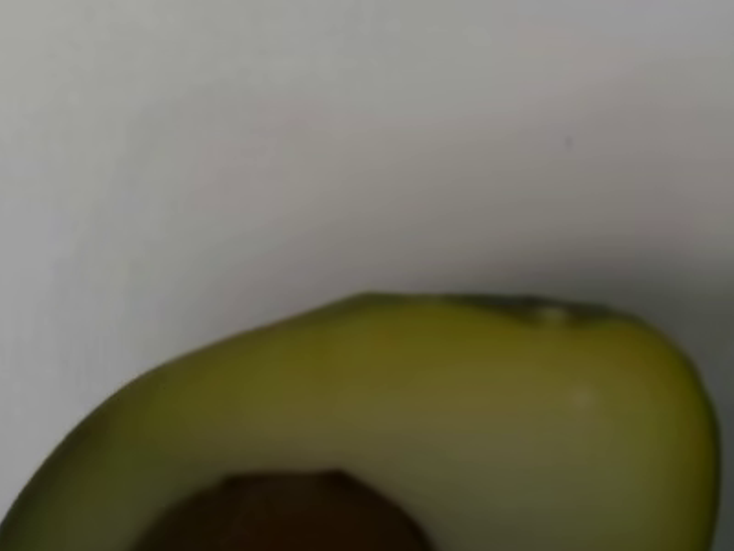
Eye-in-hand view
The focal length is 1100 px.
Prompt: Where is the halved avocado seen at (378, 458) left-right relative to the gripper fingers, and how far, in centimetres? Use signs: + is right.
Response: +0.5

